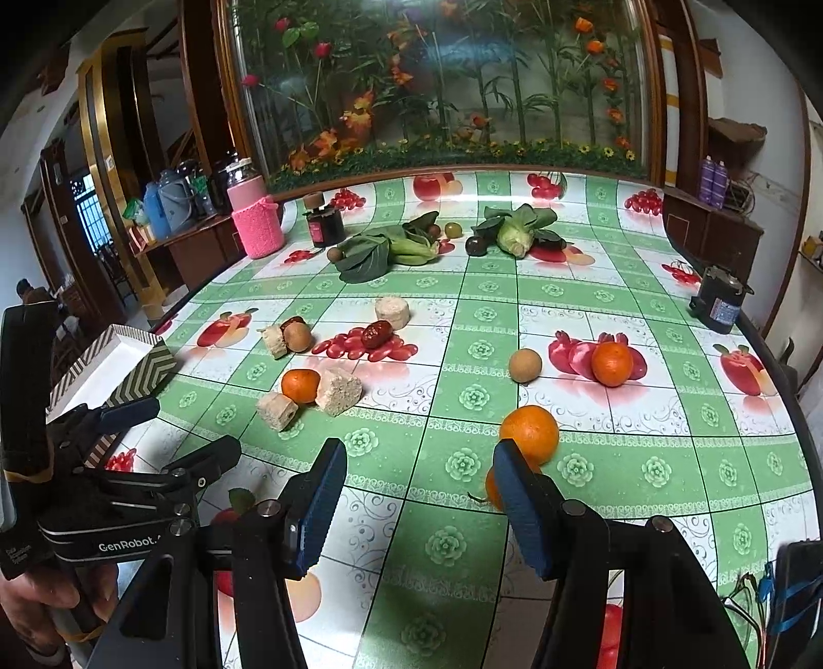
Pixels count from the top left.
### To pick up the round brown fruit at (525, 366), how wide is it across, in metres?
Close to 0.025 metres.

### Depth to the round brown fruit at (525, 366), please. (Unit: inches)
About 8.2 inches.

